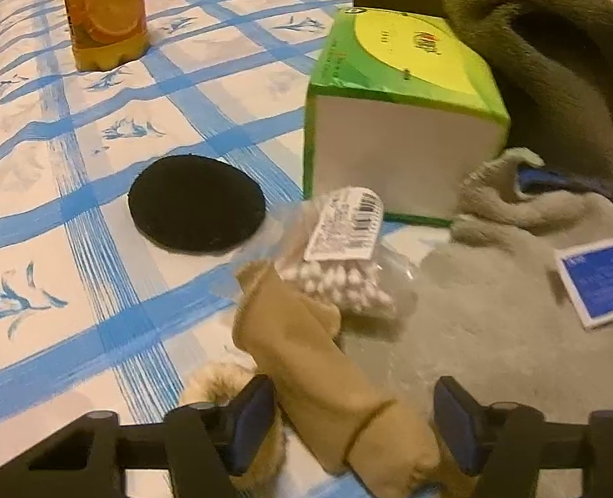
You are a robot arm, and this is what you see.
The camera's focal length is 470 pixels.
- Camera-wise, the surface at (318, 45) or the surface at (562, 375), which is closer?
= surface at (562, 375)
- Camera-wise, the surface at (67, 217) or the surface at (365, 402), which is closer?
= surface at (365, 402)
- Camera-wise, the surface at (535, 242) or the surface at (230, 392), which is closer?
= surface at (230, 392)
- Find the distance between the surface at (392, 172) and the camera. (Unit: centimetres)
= 23.5
